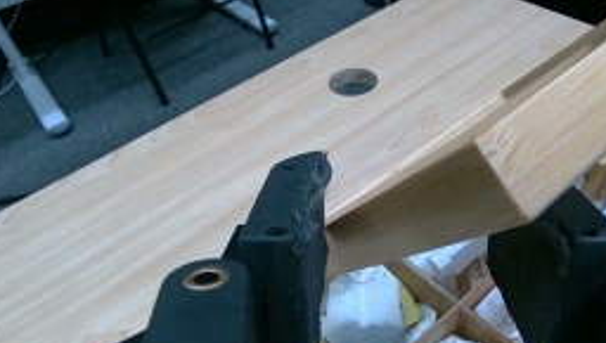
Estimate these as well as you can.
Is point (318, 36) more distant from the camera than 5000 mm? (yes/no)
no
Is point (453, 95) more distant from the camera than 900 mm? (yes/no)
no
Is point (396, 102) more distant from the camera than 200 mm? (yes/no)
yes
Is point (410, 93) more distant from the camera than 260 mm? (yes/no)
yes
